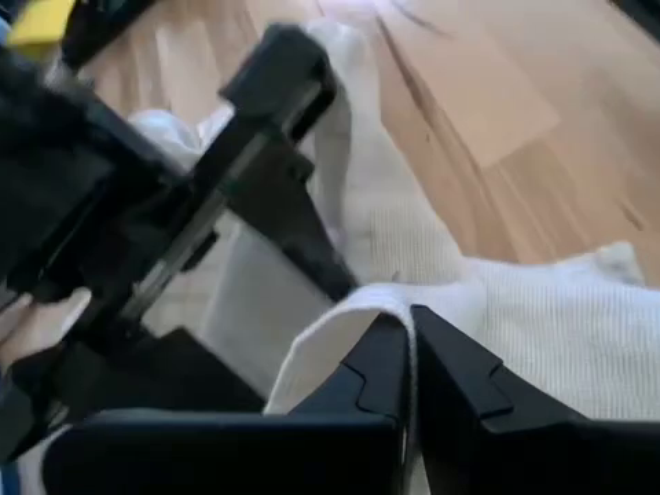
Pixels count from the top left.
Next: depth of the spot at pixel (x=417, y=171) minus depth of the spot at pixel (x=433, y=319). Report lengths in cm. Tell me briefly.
Depth difference is 15.6 cm.
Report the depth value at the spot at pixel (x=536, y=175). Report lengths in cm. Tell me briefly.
Roughly 21.6 cm.
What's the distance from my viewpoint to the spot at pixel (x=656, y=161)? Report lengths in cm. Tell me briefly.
Depth: 19.2 cm.
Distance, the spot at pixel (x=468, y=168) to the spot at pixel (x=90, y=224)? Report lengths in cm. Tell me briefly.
Straight line: 17.9 cm.
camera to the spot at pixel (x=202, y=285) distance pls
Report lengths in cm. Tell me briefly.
Approximately 28.3 cm.
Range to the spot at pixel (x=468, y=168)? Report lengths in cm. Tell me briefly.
I'd estimate 23.6 cm.
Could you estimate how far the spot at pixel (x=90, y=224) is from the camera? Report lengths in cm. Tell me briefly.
The depth is 15.1 cm.
